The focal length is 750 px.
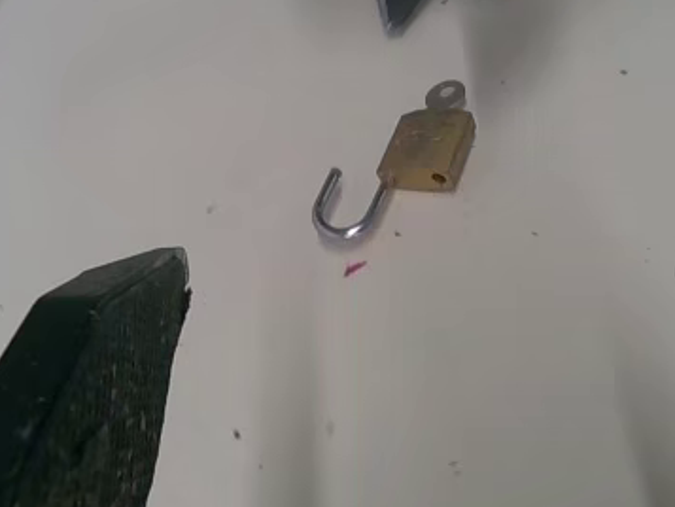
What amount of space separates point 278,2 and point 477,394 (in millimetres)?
182

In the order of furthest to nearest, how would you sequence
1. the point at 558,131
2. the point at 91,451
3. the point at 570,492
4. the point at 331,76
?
the point at 331,76 → the point at 558,131 → the point at 570,492 → the point at 91,451

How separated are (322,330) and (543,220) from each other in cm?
6.1

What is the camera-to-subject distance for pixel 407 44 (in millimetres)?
236

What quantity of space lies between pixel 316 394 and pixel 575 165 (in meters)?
0.09

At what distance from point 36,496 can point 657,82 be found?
178 millimetres

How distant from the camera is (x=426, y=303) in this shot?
18.2 centimetres

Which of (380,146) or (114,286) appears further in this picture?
(380,146)

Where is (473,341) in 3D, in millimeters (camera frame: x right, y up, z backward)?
(31, -20, -171)

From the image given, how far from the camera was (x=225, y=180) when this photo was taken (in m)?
0.24

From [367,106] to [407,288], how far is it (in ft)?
0.23

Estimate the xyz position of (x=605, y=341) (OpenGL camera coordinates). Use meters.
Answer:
(0.057, -0.019, -0.158)

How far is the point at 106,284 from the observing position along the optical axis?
8.3 cm

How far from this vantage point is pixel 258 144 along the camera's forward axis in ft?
0.79

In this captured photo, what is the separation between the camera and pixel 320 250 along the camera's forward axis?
205mm

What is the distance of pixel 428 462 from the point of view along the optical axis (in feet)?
0.53

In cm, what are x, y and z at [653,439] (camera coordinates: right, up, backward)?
(6.1, -3.6, -14.4)

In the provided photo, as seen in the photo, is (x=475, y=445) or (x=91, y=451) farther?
(x=475, y=445)

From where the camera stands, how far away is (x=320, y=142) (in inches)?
8.99

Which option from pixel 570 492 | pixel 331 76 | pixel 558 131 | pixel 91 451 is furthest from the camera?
pixel 331 76

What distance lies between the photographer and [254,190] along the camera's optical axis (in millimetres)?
229

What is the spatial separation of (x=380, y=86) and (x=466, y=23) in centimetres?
3.4

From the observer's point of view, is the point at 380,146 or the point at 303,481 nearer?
the point at 303,481
